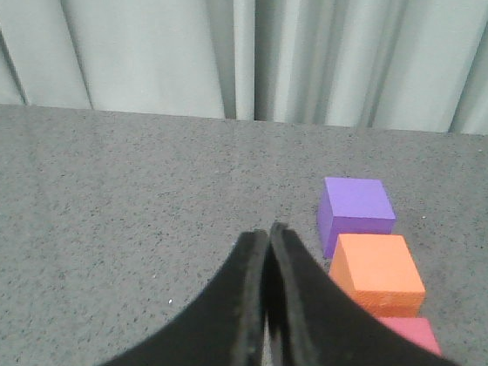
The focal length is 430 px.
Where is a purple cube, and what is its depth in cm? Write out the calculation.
Position in the image: (355, 205)
Edges: (318, 221), (385, 194)
Span in pixels = √((385 - 318)² + (221 - 194)²) = 72 px
Real span ≈ 7.6 cm
Distance = focal length · real span / span in pixels = 430 · 7.6 / 72 = 45.4 cm
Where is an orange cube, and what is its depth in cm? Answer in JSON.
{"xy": [374, 269], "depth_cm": 35.6}
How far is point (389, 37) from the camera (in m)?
0.615
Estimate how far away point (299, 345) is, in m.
0.067
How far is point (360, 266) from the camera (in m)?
0.358
